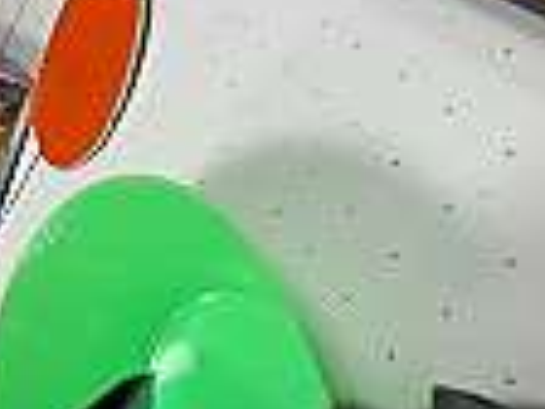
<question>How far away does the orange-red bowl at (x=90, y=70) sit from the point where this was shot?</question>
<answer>320 millimeters, roughly.</answer>
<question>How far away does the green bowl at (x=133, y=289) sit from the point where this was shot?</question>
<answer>212 millimeters, roughly.</answer>
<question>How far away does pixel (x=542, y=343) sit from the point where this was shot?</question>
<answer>139 millimeters, roughly.</answer>
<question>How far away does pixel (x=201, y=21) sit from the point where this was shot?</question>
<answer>259 millimeters, roughly.</answer>
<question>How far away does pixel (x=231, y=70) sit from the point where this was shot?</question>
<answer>237 millimeters, roughly.</answer>
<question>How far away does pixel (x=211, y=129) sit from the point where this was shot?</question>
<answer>238 millimeters, roughly.</answer>
